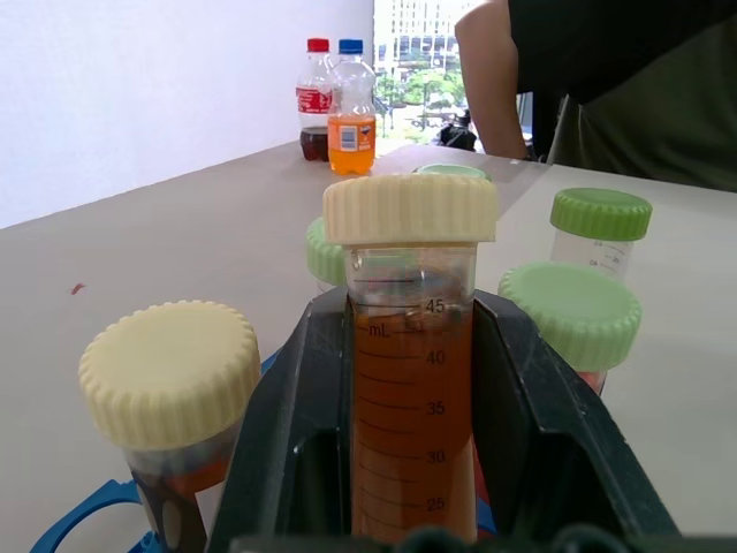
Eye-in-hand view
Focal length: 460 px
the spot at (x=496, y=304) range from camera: 9.3 cm
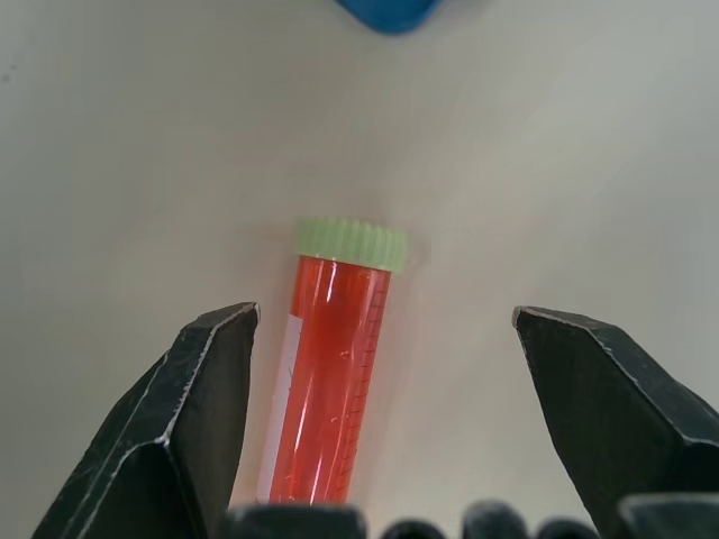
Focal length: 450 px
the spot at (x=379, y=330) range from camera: 14.0 cm
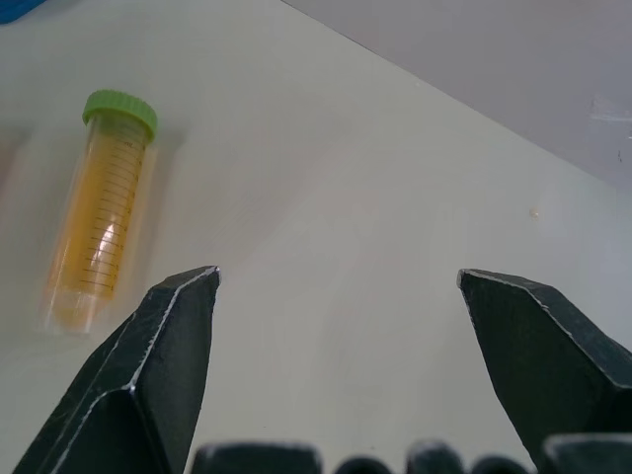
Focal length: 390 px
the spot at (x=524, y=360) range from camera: 7.4 cm
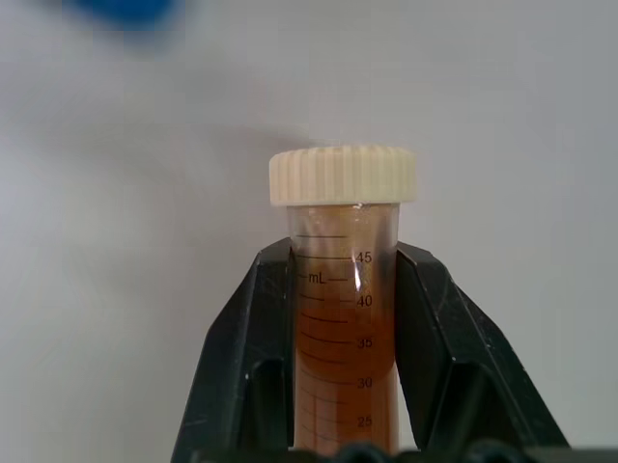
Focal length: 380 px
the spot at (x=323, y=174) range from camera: 7.6 cm
